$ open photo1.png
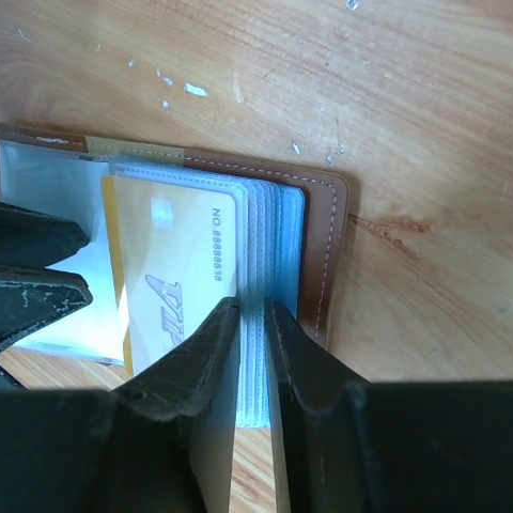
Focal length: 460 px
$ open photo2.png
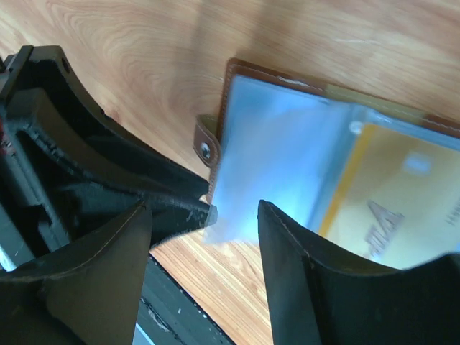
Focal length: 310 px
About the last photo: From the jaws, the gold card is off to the right as seen in the photo.
